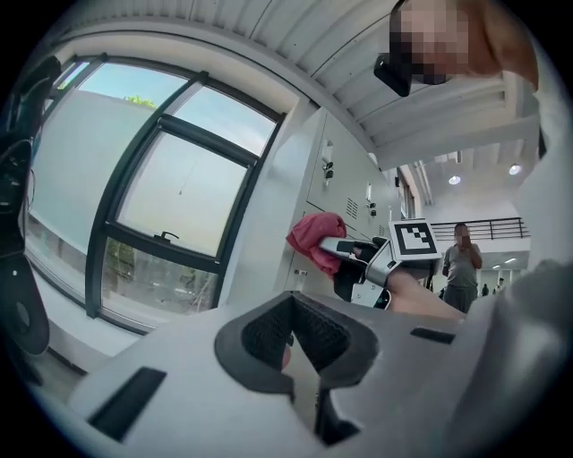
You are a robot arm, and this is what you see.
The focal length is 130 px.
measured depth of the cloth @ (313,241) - 23.8 centimetres
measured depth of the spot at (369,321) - 5.8 centimetres
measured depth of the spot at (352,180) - 49.3 centimetres
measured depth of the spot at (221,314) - 6.8 centimetres
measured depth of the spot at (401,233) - 15.5 centimetres
